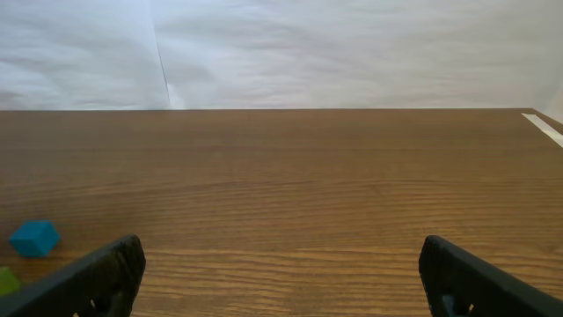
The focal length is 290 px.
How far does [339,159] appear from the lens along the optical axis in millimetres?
464

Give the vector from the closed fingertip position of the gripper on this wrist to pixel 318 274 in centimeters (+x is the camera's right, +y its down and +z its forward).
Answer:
(3.8, 8.1, 18.6)

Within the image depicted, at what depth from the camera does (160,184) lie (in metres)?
0.412

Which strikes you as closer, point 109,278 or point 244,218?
point 109,278

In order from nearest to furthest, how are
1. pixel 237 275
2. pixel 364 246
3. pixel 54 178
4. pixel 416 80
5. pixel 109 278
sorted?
pixel 109 278
pixel 237 275
pixel 364 246
pixel 54 178
pixel 416 80

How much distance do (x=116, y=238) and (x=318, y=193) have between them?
0.252m

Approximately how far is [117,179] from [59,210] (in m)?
0.080

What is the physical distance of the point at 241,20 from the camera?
0.535 metres

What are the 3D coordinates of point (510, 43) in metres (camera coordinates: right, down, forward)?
(0.451, -0.231, 0.559)

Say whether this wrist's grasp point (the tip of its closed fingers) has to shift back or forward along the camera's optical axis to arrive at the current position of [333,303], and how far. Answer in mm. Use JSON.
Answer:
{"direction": "forward", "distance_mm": 160}

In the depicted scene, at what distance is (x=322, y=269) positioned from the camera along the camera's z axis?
0.290 metres

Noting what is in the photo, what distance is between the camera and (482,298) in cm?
6.7

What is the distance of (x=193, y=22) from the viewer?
537 mm

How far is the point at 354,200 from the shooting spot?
38.0 cm

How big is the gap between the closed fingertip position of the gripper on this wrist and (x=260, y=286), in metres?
0.197

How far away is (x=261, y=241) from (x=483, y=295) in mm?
271

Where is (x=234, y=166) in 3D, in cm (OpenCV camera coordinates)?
(-7.1, 0.8, 44.8)

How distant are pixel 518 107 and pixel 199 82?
2.314 ft

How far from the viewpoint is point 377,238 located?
325 mm

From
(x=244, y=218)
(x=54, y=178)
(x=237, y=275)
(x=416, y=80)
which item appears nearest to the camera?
(x=237, y=275)

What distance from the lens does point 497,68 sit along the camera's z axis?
0.587m

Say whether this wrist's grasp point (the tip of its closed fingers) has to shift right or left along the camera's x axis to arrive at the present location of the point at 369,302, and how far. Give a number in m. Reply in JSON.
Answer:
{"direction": "right", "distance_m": 0.081}

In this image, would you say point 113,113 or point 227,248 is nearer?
point 227,248

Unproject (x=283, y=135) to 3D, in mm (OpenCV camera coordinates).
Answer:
(7, -49, 534)

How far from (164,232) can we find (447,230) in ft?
1.083

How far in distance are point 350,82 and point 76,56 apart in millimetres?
557

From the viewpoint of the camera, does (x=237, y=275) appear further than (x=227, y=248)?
No
